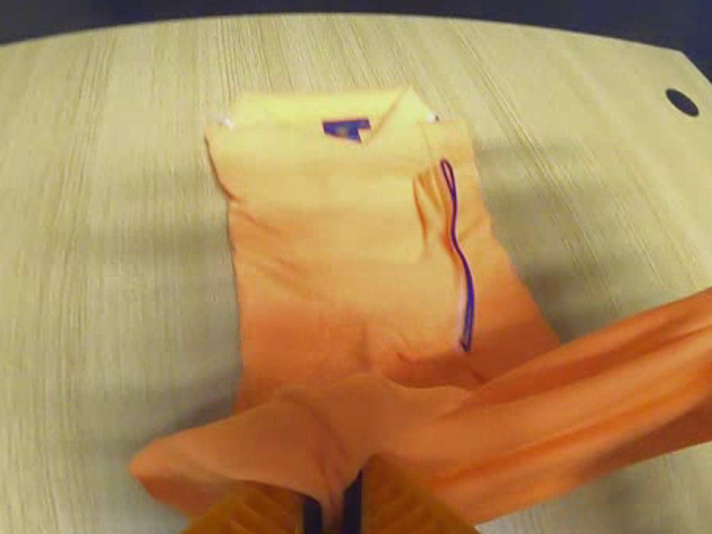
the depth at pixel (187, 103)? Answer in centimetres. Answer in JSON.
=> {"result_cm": 42.5}
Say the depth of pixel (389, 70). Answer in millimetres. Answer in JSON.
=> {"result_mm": 484}
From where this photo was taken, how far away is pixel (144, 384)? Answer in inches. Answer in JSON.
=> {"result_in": 11.2}
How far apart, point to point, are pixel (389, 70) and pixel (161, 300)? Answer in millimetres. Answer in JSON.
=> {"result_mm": 347}
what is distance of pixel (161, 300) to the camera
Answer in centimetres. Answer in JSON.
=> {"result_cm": 31.8}
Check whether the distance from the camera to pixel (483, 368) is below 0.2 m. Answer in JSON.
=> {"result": false}
